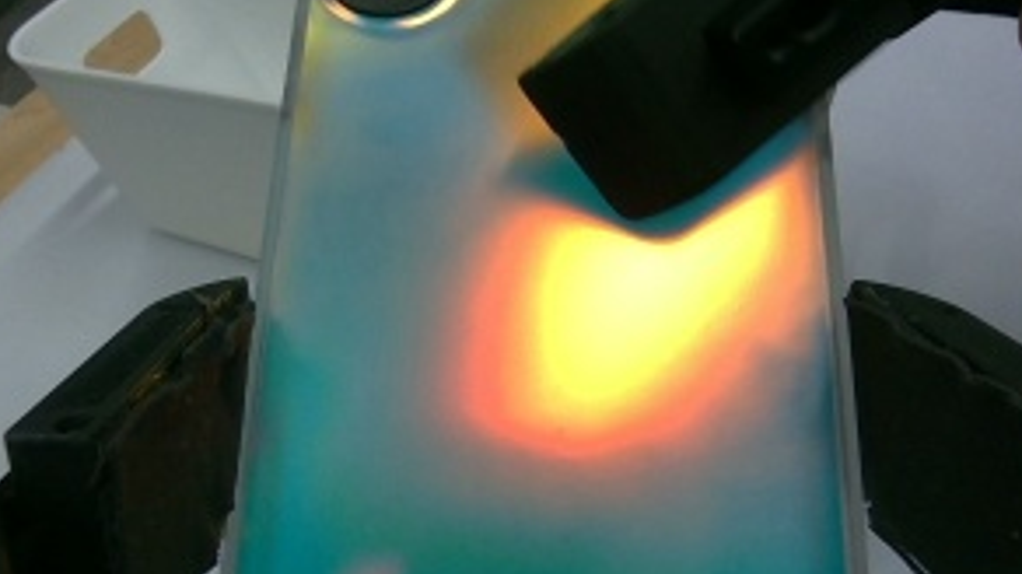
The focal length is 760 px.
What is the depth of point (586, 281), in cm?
8.5
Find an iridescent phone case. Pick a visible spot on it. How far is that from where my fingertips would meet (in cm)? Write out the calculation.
Where the fingertips would meet: at (537, 352), depth ≈ 11.4 cm
Iridescent phone case: at (551, 530), depth ≈ 7.7 cm
Forward = object depth − fingertip depth = 7.7 − 11.4 = -3.7 cm
Right of the fingertips ≈ -0.2 cm
Down from the fingertips ≈ 1.6 cm
Straight-line distance = √(forward² + right² + down²) = √((-3.7)² + (-0.2)² + 1.6²) = 4.0 cm
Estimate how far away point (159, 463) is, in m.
0.068
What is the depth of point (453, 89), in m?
0.095
